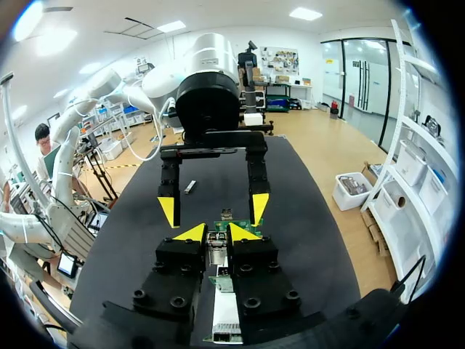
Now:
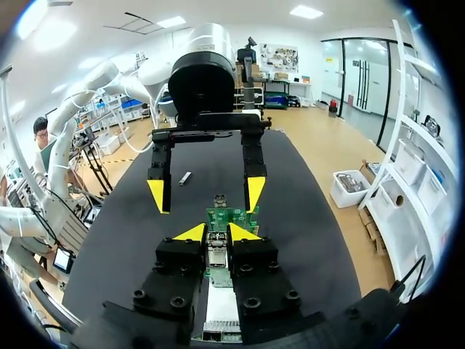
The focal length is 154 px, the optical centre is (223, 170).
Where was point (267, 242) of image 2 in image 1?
on the gripper
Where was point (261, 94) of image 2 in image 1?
[263, 97]
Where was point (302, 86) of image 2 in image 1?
[303, 88]
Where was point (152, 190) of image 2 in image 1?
[163, 206]
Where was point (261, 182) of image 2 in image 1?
[265, 198]
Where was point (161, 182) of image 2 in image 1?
[172, 199]
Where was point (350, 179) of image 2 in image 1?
[352, 181]
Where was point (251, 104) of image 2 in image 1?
[253, 108]
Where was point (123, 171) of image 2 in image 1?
[128, 178]
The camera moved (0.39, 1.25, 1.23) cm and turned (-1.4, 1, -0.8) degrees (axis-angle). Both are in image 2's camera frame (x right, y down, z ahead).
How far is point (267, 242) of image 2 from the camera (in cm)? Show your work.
Same point in image 1: it moves with the camera, so can't triangulate
Depth ≈ 8.0 cm
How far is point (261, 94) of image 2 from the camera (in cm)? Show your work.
Same point in image 1: (263, 97)
Lens distortion: too large to triangulate
Depth ≈ 315.7 cm
